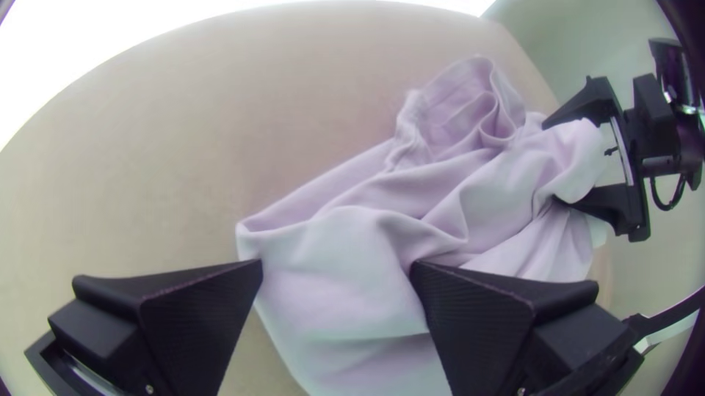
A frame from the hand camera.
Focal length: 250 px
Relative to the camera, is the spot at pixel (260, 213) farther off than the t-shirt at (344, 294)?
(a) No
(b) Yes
(b)
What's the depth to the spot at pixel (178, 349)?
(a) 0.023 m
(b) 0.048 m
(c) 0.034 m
(b)
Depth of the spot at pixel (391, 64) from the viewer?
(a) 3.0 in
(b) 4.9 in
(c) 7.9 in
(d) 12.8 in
(c)
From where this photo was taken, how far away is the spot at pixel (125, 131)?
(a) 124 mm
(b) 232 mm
(a)
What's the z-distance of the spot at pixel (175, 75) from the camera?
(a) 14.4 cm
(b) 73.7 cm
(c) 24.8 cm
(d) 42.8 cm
(a)
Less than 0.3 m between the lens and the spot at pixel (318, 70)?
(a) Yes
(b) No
(a)
